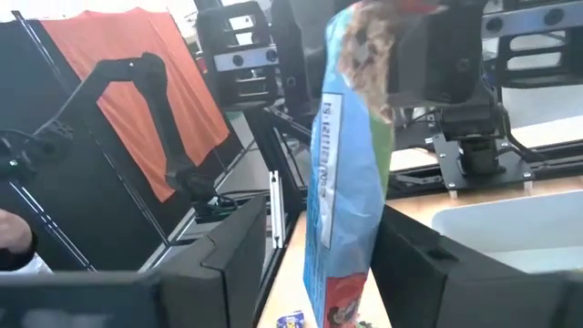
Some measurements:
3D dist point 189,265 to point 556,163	62.2 cm
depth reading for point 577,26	12.6 cm
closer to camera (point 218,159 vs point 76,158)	Point 76,158
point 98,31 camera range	195.6 cm
